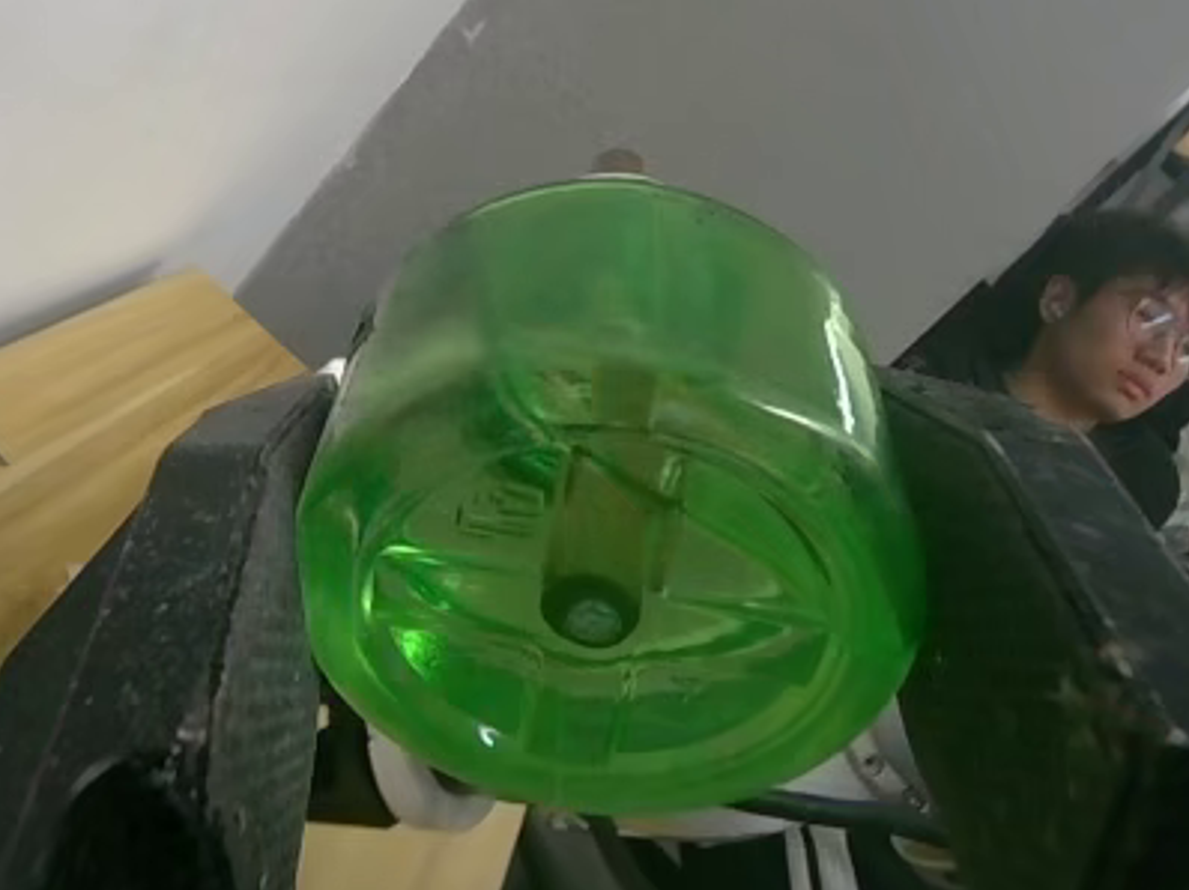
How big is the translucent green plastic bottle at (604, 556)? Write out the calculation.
Actual size ≈ 5.1 cm
Opposite edges: (514, 195), (667, 807)
Size in the image = √((667 − 514)² + (807 − 195)²) = 631 px
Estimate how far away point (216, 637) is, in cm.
6.4
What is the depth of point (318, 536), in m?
0.084
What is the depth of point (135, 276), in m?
0.592
